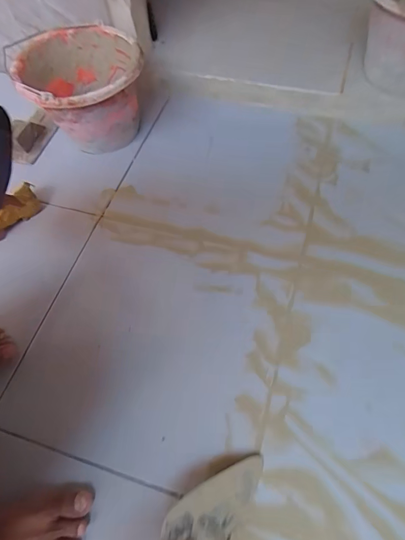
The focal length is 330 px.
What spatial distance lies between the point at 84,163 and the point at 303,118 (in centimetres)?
50.4

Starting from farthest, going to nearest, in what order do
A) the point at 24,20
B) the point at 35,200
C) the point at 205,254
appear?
the point at 24,20 > the point at 35,200 > the point at 205,254

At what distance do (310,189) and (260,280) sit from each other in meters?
0.230

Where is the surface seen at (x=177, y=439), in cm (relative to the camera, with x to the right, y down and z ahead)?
(-3.5, 24.5, 47.0)

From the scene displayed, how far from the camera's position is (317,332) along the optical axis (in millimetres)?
513

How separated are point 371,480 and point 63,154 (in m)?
0.819

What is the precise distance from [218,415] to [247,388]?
5.8 cm

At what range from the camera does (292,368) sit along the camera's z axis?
49.4 cm

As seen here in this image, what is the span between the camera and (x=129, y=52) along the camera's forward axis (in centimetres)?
71.1

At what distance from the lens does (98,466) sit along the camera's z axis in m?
0.466

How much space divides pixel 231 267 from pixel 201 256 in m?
0.058

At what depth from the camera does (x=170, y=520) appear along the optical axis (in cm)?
38.1

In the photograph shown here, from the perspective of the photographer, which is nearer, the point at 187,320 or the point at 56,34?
the point at 187,320

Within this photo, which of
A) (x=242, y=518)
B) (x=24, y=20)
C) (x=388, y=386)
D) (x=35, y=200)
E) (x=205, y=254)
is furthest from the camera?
(x=24, y=20)

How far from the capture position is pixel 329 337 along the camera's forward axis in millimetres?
505

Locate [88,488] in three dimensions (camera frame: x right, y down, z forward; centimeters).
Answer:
(-15.3, 29.8, 45.0)

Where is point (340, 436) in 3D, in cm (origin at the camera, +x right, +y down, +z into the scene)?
(19.2, 23.3, 44.0)

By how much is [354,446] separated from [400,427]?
0.230 ft

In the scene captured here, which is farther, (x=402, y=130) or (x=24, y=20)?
(x=24, y=20)

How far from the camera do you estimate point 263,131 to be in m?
0.718

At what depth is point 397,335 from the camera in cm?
48.9

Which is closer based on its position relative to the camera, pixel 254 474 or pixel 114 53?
pixel 254 474

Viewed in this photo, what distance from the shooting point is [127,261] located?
613mm
